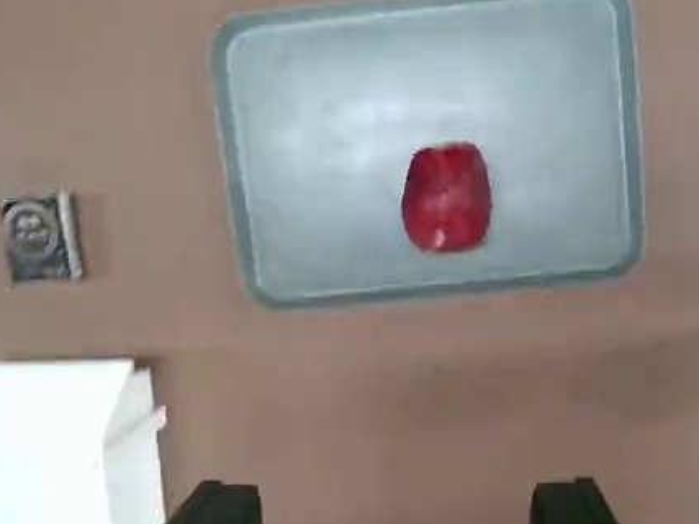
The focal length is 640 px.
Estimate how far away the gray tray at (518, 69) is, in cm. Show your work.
True span ~ 35.1 cm
Opposite edges: (225, 160), (638, 122)
Span in the image = sqrt((638 - 225)**2 + (160 - 122)**2) = 415 px
Depth = focal length * true span / span in the image = 640 * 35.1 / 415 = 54.1 cm
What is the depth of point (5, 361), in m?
0.58
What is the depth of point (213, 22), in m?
0.53
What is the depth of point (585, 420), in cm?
57.1
